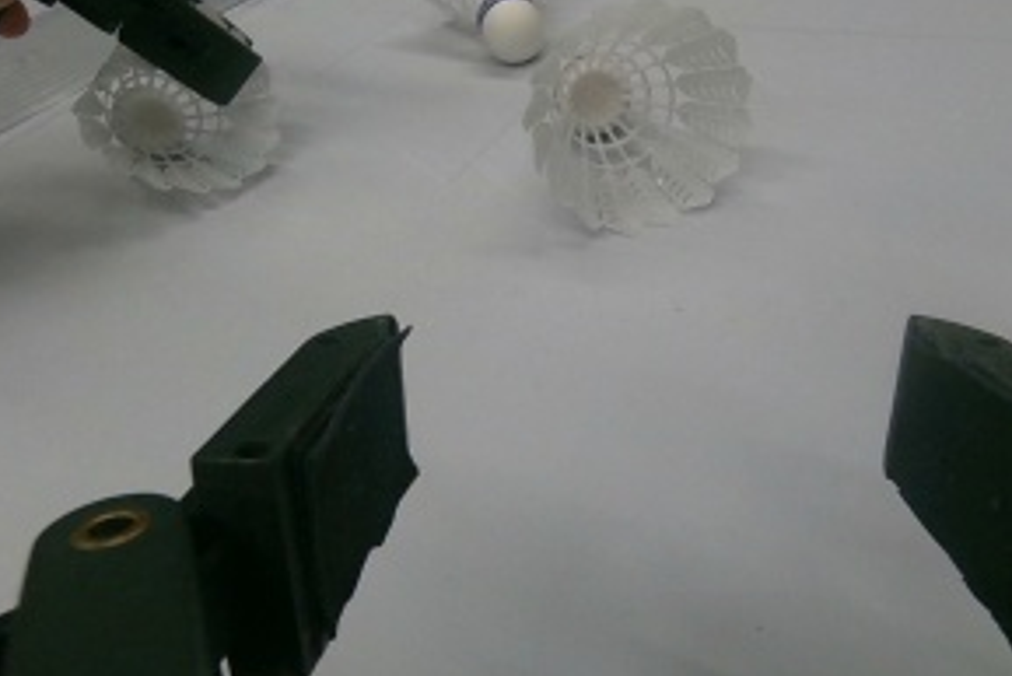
The real width of the white plastic shuttlecock at [635, 120] is roughly 6.3 cm.
The white plastic shuttlecock at [635, 120] sits 22.4 cm from the camera.
